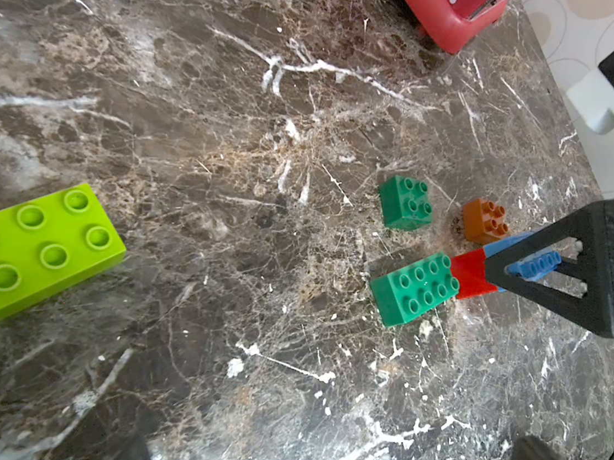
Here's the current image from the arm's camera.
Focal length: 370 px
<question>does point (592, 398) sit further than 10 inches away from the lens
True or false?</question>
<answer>True</answer>
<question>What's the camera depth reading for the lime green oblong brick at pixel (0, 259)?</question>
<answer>5 inches</answer>
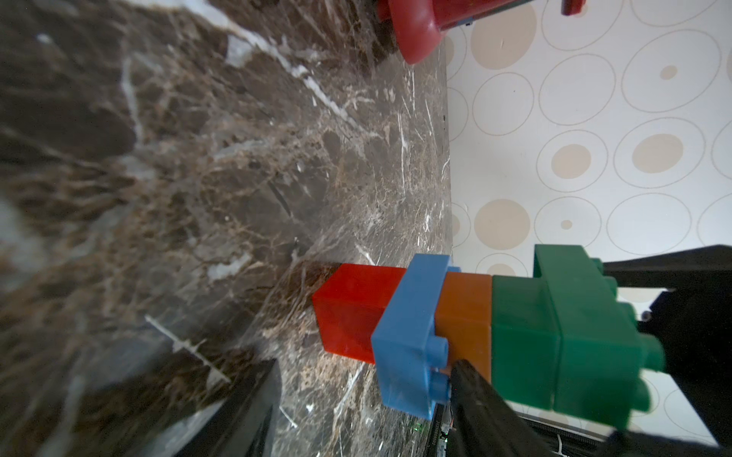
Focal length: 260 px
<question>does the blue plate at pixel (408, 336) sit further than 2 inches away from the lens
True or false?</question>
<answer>True</answer>
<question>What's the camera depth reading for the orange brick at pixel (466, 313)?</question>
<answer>4 inches</answer>
